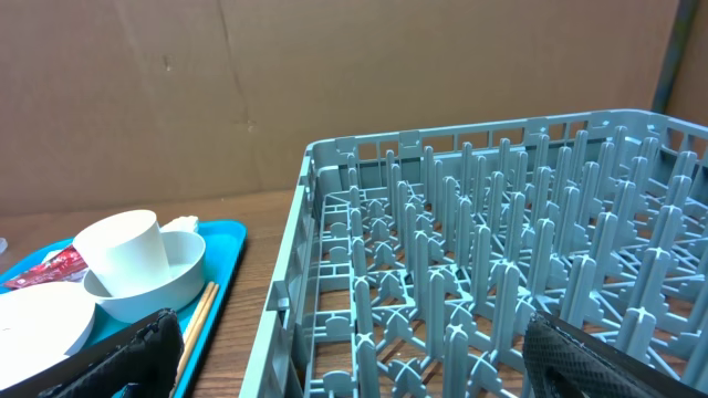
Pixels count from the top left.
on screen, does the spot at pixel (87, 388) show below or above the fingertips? Below
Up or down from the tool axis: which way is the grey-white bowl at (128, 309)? Down
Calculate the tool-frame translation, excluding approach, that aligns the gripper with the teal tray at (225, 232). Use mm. Left 179 mm and down 183 mm
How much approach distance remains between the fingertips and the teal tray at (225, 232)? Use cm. About 36.5 cm
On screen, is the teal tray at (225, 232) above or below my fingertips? Above
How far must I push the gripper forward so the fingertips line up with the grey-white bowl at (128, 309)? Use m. About 0.192 m
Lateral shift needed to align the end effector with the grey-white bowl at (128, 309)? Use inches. Left 8.4 in
